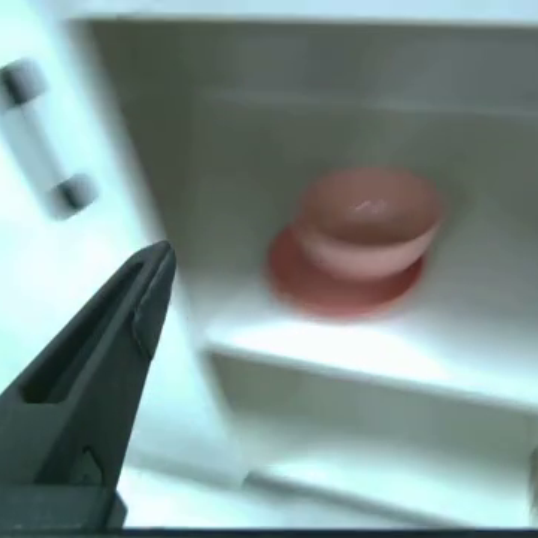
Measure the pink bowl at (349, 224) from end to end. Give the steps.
Real size: about 13.5 cm
Opposite edges: (293, 224), (438, 224)
Size in pixels = 438 - 293 = 145 px
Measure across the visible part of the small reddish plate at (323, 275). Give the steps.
Real size: about 14.3 cm
Opposite edges: (267, 264), (405, 293)
Size in pixels = sqrt((405 - 267)^2 + (293 - 264)^2) = 141 px
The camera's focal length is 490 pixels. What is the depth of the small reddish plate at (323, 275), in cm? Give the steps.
Depth = focal length * real size / size in pixels = 490 * 14.3 / 141 = 49.7 cm
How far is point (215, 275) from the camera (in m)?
0.506
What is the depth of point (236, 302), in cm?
48.2
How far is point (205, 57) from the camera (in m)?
0.733
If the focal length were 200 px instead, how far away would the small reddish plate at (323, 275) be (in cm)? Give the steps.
Depth = focal length * real size / size in pixels = 200 * 14.3 / 141 = 20.3 cm
